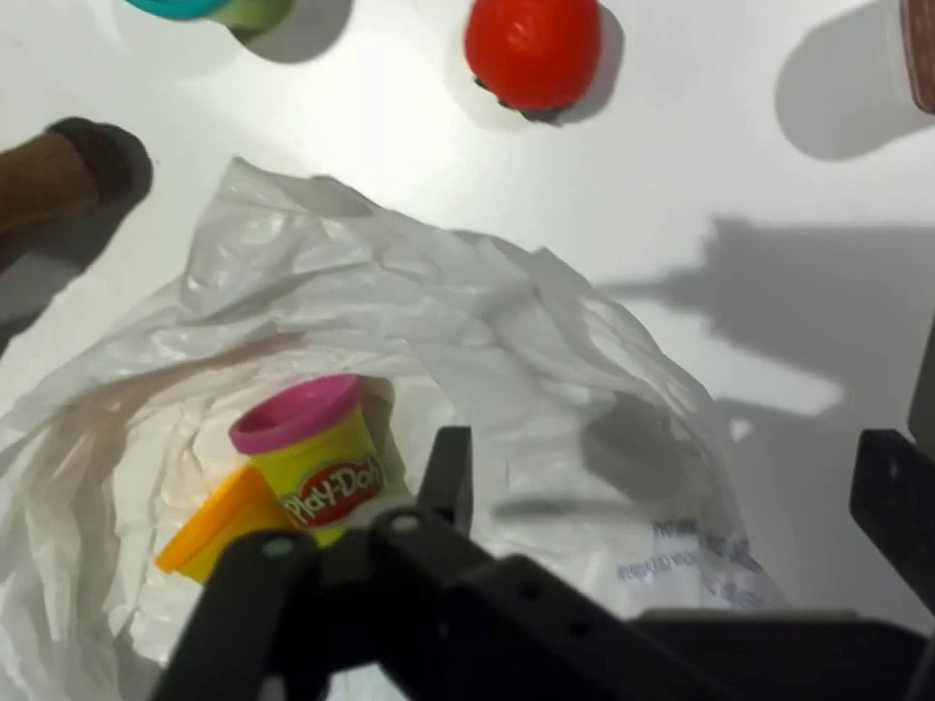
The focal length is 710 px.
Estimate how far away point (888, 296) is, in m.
0.275
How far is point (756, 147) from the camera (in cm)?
26.6
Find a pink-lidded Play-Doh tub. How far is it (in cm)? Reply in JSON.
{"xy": [300, 436], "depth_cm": 25.4}
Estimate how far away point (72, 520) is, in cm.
29.9
